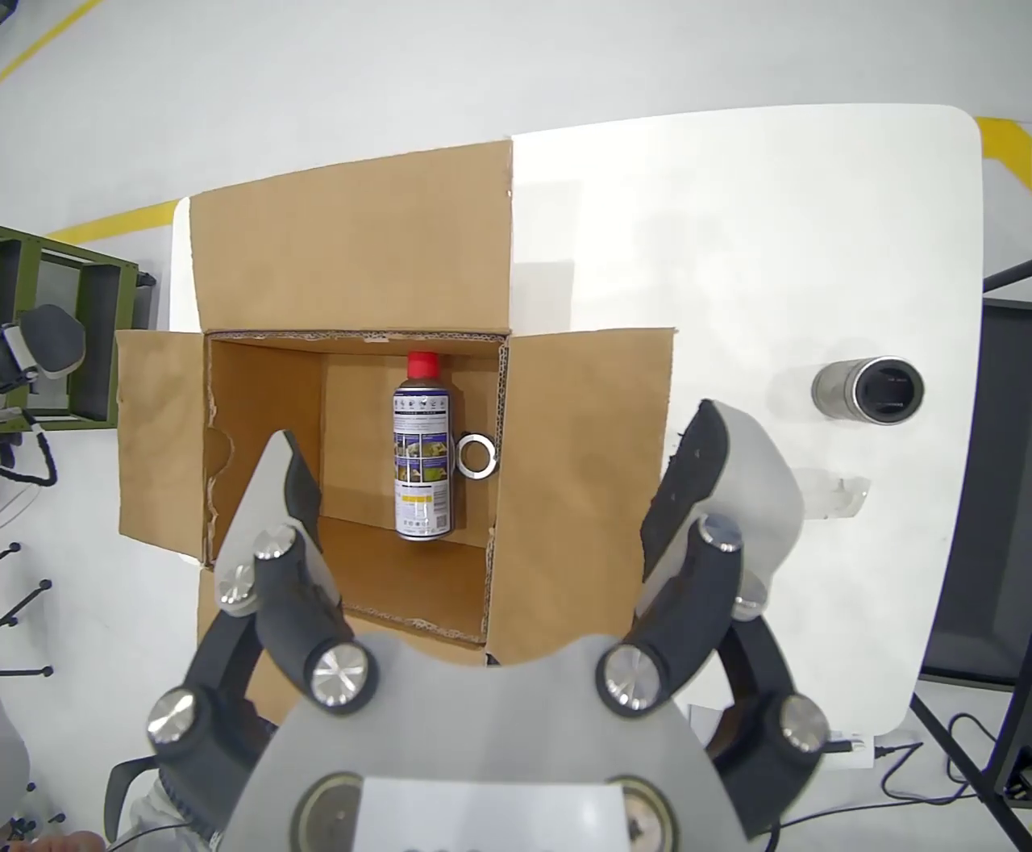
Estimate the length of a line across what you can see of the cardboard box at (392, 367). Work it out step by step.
Physical size ≈ 35.4 cm
Edge pixels: (367, 621), (415, 153)
Size in the image = sqrt((415 - 367)^2 + (621 - 153)^2) = 470 px
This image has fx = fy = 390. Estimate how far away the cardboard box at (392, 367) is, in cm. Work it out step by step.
Depth = focal length * physical size / size in the image = 390 * 35.4 / 470 = 29.4 cm
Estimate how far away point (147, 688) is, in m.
1.502
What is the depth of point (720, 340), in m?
0.359
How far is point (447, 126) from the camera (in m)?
1.152
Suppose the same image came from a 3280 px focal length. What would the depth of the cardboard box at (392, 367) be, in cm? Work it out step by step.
Depth = focal length * physical size / size in the image = 3280 * 35.4 / 470 = 247.0 cm
